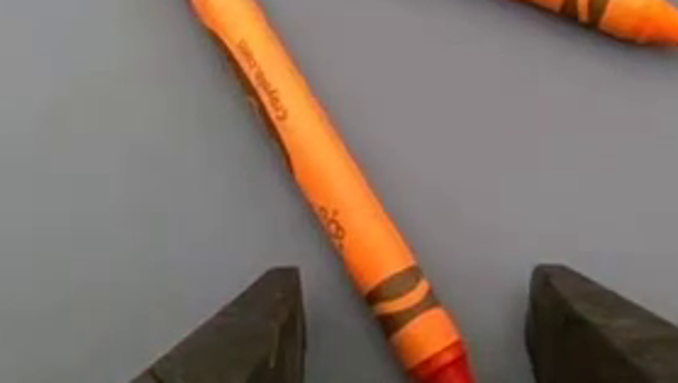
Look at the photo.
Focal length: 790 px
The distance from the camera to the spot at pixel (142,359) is 0.107 metres.
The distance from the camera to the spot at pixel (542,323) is 0.101 metres.
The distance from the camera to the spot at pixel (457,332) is 0.105 metres.
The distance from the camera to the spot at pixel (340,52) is 0.124 metres.
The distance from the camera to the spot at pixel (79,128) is 0.120 metres.
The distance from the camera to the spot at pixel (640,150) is 0.117 metres.
